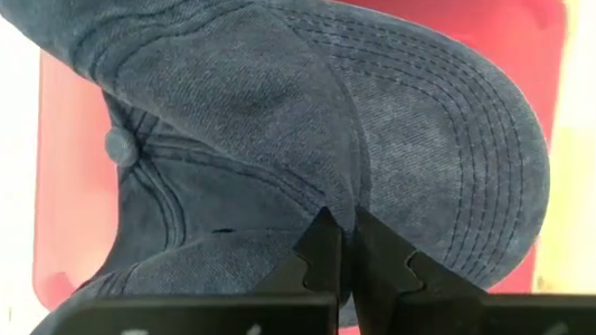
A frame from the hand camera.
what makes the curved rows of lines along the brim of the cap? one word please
stitching

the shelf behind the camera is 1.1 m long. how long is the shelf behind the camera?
the shelf behind the camera is 1.1 m long.

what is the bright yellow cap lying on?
the cap is actually a dark greyish blue, and it's lying over something red.

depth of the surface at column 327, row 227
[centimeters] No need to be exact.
9 cm

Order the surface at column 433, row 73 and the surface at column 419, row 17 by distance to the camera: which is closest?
the surface at column 433, row 73

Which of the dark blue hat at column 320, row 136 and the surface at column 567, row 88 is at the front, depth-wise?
the dark blue hat at column 320, row 136

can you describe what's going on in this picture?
a dark greyish-blue cap with a button on top and a stitched brim fills most of the view, over a red, plastic-looking surface. black gripper fingers are reaching in from the bottom, right at the cap. the area around the red surface is very bright.

